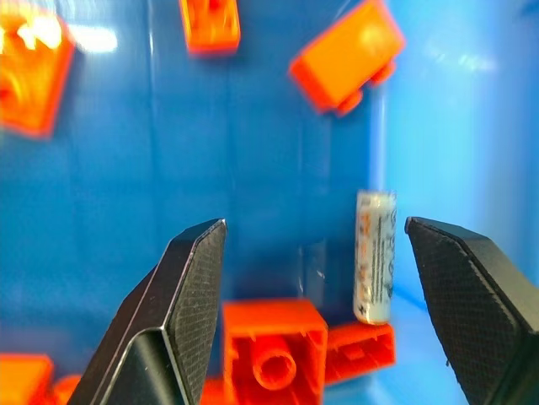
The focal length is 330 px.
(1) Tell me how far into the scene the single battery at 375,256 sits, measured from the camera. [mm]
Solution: 121 millimetres
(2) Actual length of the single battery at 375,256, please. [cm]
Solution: 5 centimetres
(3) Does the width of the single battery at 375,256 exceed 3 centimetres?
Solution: no
